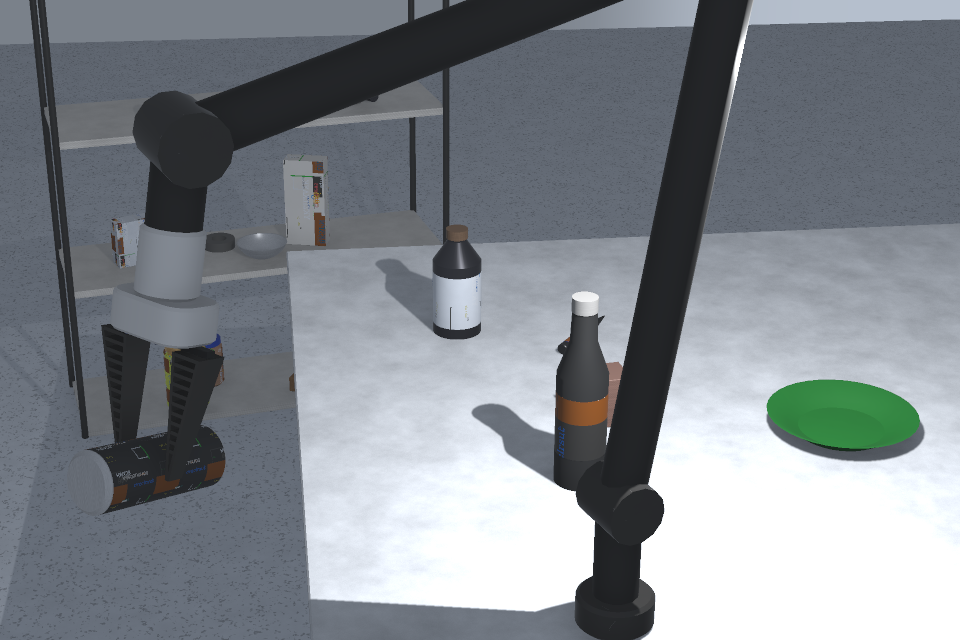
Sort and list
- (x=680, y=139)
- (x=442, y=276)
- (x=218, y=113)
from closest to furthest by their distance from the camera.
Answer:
(x=218, y=113) < (x=680, y=139) < (x=442, y=276)

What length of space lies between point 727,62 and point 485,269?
1100 mm

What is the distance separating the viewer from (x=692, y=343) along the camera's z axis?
7.569 feet

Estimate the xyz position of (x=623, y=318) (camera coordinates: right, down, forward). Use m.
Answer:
(0.203, -0.002, 2.383)

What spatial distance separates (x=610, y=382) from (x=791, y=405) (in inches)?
9.48

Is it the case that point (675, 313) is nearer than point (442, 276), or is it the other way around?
point (675, 313)

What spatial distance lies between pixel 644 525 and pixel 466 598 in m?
0.224

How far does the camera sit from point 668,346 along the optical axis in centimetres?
156.5

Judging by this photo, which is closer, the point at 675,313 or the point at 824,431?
the point at 675,313

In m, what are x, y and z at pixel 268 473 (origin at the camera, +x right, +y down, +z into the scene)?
(-0.414, 0.301, 3.297)

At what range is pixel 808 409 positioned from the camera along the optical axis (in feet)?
6.944

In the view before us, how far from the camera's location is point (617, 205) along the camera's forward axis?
15.405 ft

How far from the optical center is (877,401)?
2117mm

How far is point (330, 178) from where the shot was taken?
4.887 meters

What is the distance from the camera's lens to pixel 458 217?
15.095 ft

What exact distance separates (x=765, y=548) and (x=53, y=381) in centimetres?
221.8

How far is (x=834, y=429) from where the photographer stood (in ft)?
6.792
